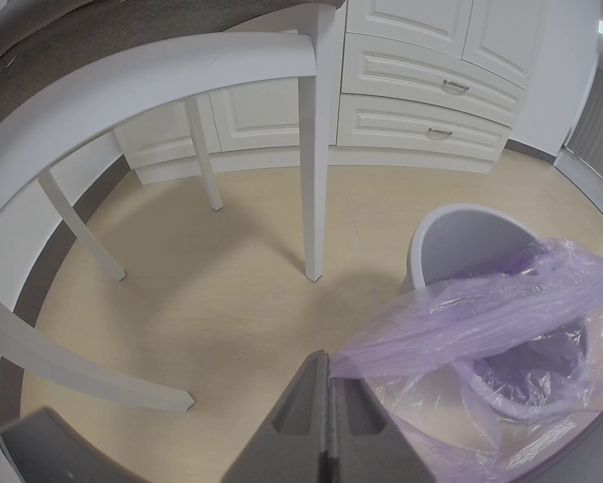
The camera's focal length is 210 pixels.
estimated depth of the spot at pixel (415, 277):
13.2 centimeters
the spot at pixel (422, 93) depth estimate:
52.0 centimeters
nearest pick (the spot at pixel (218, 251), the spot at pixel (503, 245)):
the spot at pixel (503, 245)
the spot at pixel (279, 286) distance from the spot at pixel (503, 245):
38.5 centimeters
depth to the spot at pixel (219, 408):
25.9 centimeters
